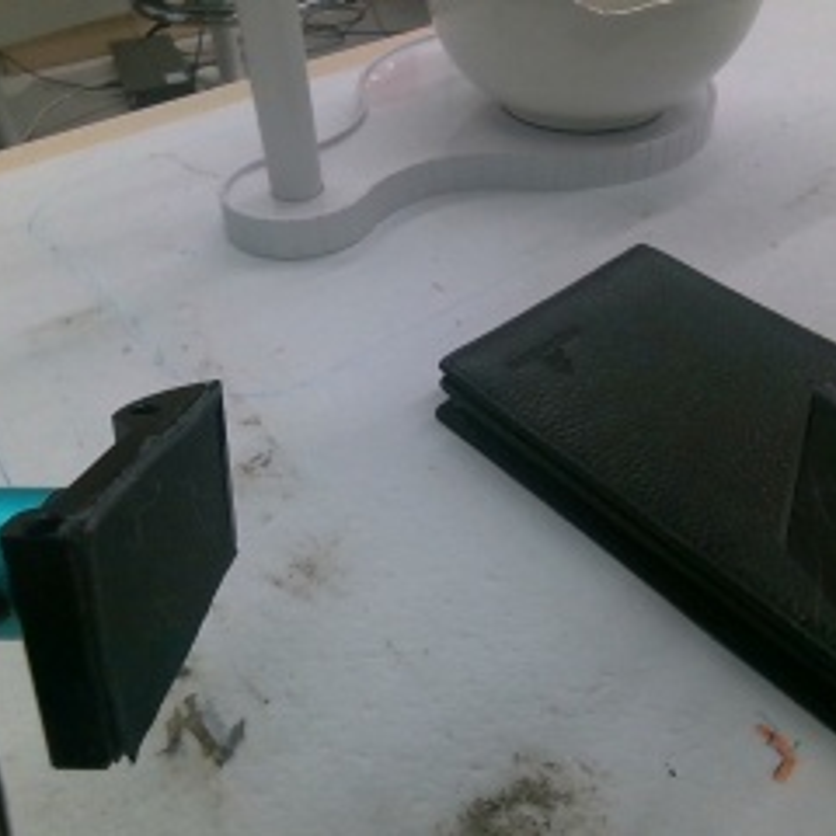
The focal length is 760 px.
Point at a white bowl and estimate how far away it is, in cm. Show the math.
Location: (586, 64)
Edge pixels: (458, 66), (722, 66)
Size in the image = 722 − 458 = 264 px
Actual size ≈ 10.5 cm
Depth = focal length × actual size / size in the image = 760 × 10.5 / 264 = 30.2 cm
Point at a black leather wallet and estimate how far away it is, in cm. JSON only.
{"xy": [771, 426], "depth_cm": 19.0}
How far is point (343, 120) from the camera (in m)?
0.343
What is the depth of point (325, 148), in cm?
31.8
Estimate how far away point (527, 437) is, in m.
0.192
